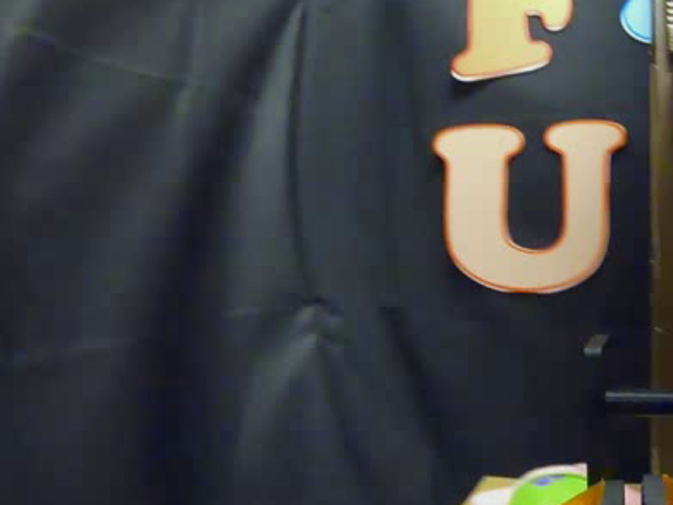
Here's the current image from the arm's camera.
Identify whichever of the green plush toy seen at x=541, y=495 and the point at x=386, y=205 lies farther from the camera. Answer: point at x=386, y=205
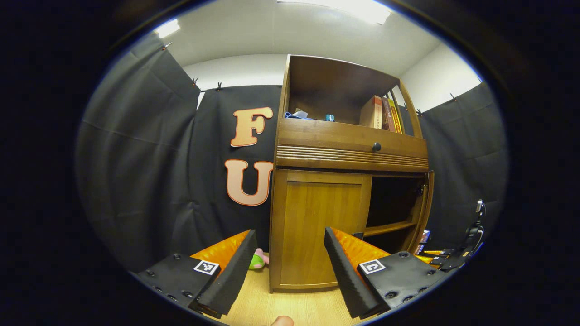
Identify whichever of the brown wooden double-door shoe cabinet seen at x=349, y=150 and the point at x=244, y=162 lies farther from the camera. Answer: point at x=244, y=162
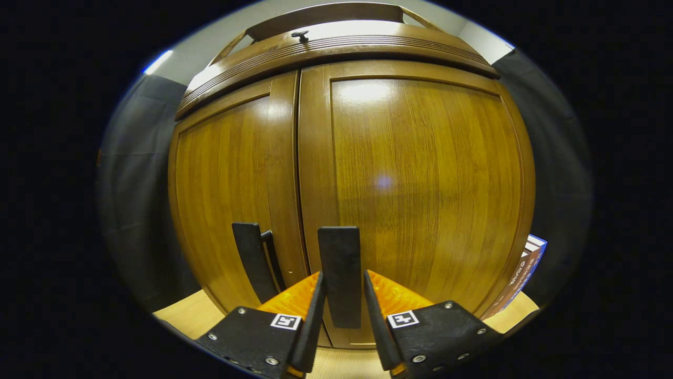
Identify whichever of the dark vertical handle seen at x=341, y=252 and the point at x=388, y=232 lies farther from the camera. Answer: point at x=388, y=232
